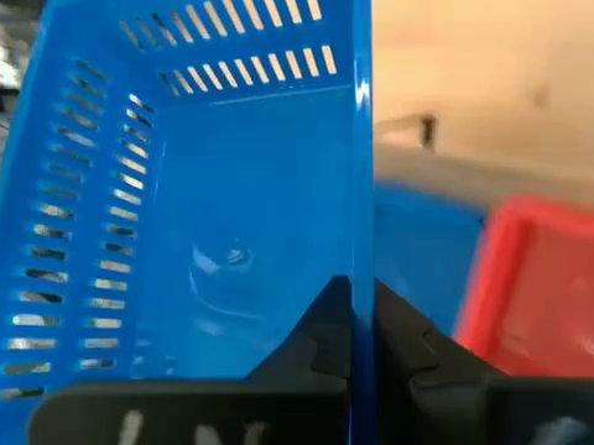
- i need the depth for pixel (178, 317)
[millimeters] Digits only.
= 179
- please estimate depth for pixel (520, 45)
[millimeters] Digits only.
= 337
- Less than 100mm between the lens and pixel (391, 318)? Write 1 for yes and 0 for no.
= 1
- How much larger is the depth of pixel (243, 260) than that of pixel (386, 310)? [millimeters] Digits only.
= 99
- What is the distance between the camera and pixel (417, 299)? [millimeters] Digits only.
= 298
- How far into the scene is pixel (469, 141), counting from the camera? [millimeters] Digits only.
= 388
